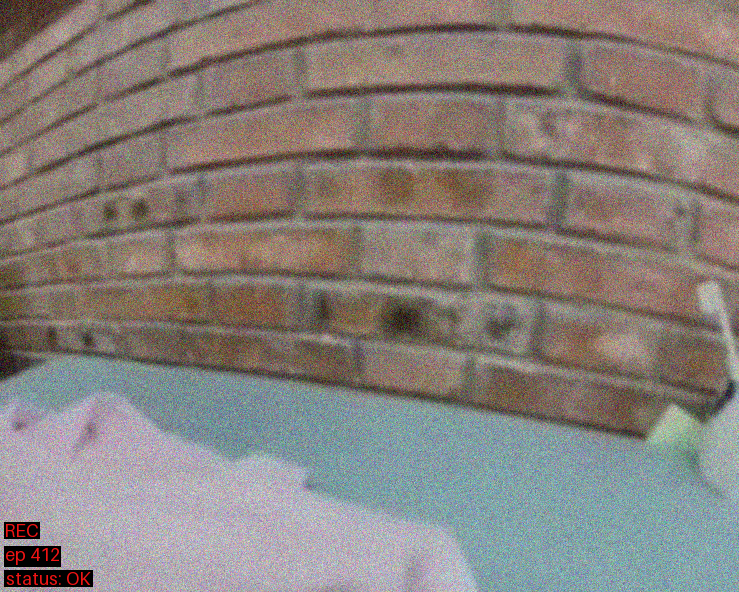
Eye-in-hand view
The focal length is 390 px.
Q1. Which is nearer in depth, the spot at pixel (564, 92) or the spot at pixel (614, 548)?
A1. The spot at pixel (614, 548).

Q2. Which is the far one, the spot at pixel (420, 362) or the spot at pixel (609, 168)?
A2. The spot at pixel (420, 362).

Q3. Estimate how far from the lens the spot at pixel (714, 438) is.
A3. Roughly 24.8 centimeters.

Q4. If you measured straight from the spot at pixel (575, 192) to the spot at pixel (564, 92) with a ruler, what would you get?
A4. Roughly 8.6 centimeters.

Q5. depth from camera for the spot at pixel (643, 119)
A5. Roughly 30.7 centimeters.

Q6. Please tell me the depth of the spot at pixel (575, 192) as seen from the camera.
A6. Roughly 33.3 centimeters.

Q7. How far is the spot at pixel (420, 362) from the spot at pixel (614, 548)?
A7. Roughly 25.0 centimeters.

